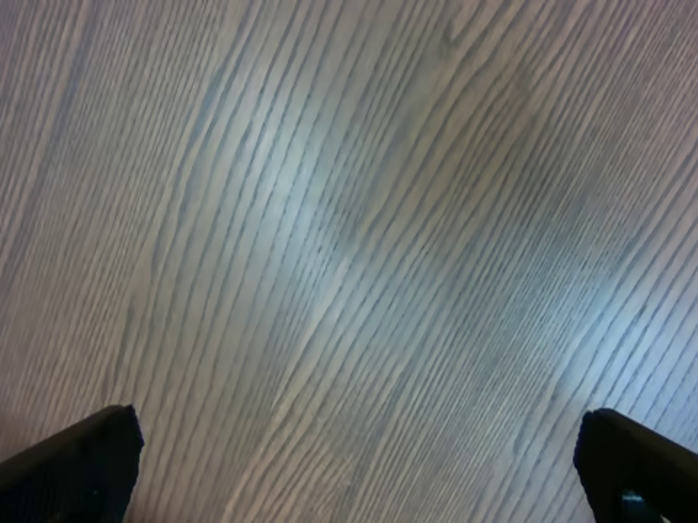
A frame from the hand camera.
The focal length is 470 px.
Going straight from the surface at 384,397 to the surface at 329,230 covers 0.124 m.
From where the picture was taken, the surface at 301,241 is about 0.313 m away.
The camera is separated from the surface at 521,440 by 0.331 m.
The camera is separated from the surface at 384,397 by 0.332 m.
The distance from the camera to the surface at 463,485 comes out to 0.341 m.
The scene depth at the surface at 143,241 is 0.321 m.
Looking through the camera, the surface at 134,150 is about 0.308 m away.
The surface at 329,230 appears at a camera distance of 0.310 m.
